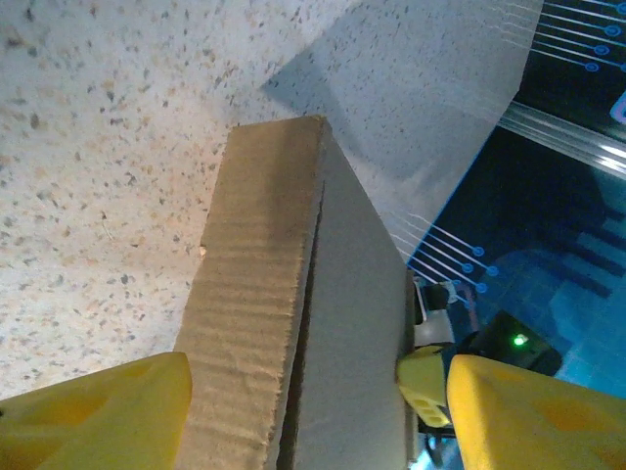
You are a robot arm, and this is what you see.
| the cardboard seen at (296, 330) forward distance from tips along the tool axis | 0.8 inches |
